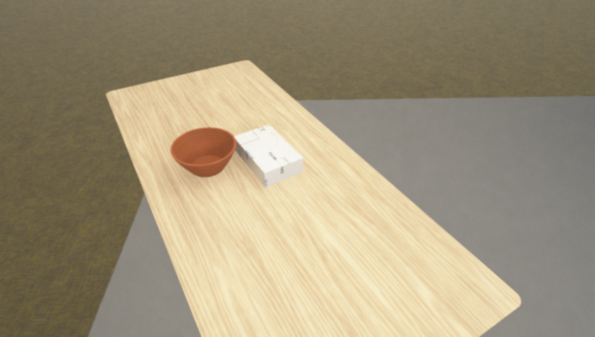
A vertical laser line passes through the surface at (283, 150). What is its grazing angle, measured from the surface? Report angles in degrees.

90°

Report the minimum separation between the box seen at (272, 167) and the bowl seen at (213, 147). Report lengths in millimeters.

8 mm

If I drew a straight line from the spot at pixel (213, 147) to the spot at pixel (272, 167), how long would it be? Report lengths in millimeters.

116 mm

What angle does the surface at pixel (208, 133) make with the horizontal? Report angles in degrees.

67°

